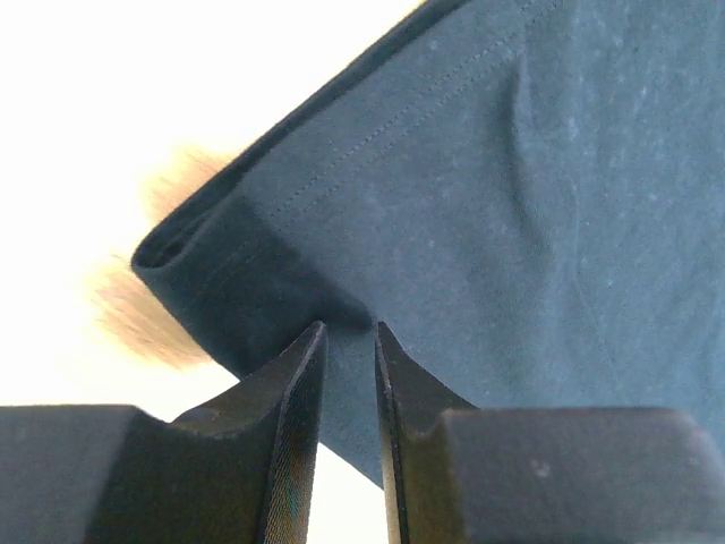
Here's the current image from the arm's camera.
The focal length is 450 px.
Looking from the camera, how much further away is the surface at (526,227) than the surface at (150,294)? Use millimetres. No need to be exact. 40 millimeters.
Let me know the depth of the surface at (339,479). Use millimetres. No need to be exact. 179 millimeters.
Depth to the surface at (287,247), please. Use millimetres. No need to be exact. 134 millimeters.
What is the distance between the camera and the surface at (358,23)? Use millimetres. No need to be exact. 124 millimeters.
